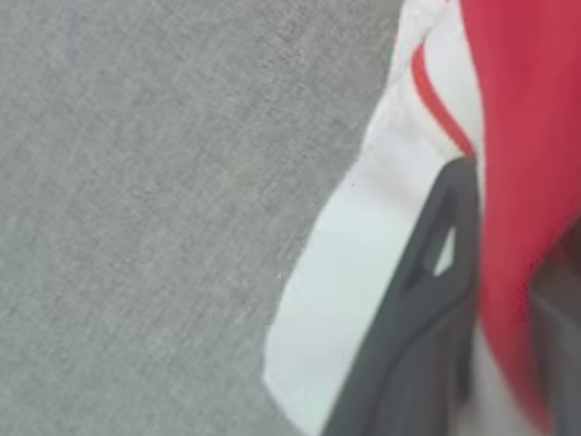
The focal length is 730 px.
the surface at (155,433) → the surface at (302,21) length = 14.5 cm
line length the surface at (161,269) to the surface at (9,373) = 8.0 cm
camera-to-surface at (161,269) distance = 26.5 cm
